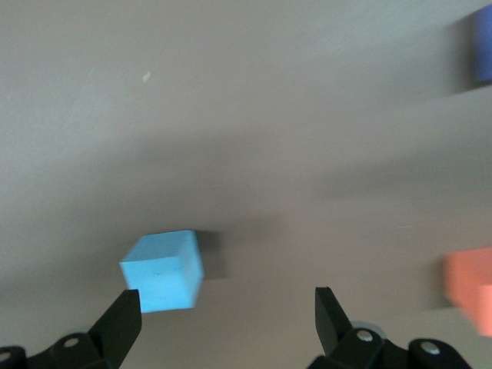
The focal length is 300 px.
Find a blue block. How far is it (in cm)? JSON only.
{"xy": [161, 267], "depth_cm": 27.4}
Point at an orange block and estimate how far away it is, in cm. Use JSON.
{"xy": [469, 267], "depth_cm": 30.8}
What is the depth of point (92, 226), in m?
0.346
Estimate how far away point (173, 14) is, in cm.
27.2
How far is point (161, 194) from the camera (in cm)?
32.8
